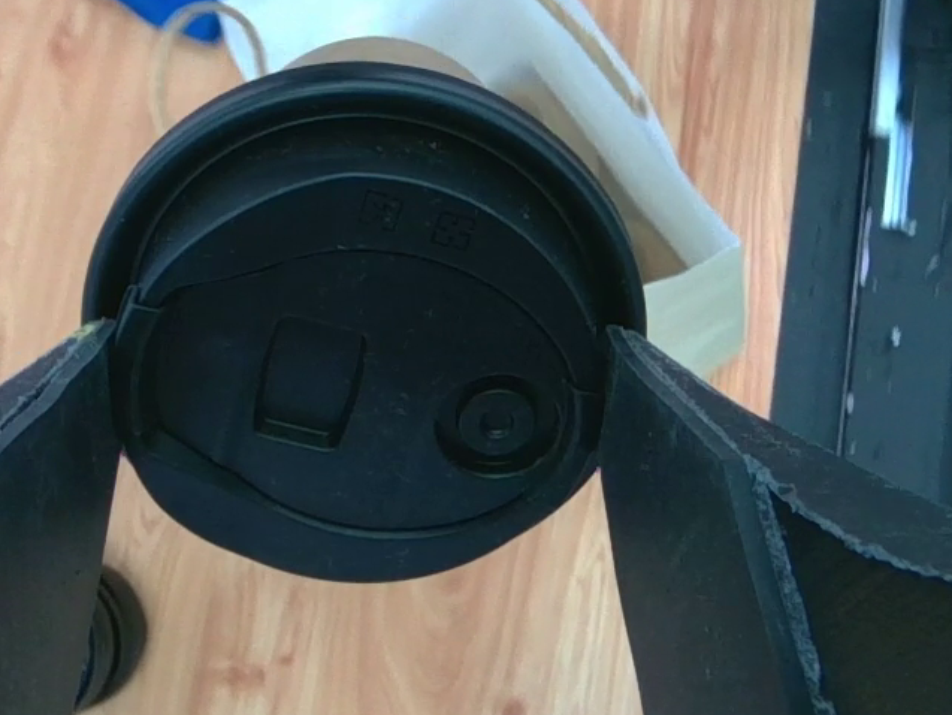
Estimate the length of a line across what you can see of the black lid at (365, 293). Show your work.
Actual size ≈ 7.9 cm
Edges: (276, 569), (438, 73)
Apparent size = √((438 − 276)² + (569 − 73)²) = 522 px
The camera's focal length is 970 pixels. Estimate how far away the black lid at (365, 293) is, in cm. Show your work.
Depth = focal length × actual size / apparent size = 970 × 7.9 / 522 = 14.7 cm
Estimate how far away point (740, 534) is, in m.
0.09
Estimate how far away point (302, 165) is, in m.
0.13
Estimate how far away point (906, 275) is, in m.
0.54
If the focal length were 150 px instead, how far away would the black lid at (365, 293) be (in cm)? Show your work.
Depth = focal length × actual size / apparent size = 150 × 7.9 / 522 = 2.3 cm
